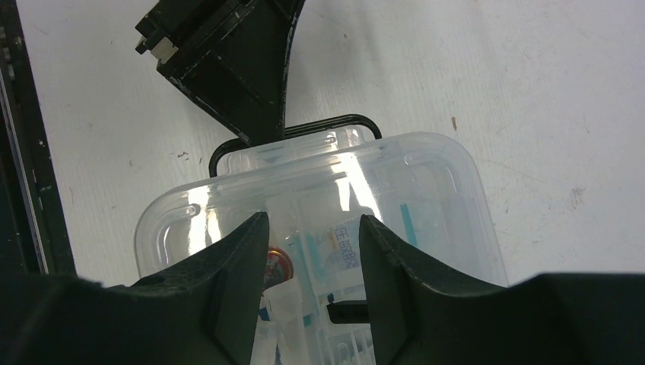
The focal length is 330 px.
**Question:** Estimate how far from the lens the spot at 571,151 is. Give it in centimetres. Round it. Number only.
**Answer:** 30

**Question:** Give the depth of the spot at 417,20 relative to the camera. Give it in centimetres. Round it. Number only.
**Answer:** 29

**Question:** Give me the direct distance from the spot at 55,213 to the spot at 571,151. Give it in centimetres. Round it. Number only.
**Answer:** 46

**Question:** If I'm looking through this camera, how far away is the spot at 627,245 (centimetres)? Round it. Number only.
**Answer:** 30

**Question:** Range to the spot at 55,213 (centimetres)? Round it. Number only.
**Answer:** 28

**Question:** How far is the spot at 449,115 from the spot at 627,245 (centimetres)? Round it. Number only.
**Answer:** 20

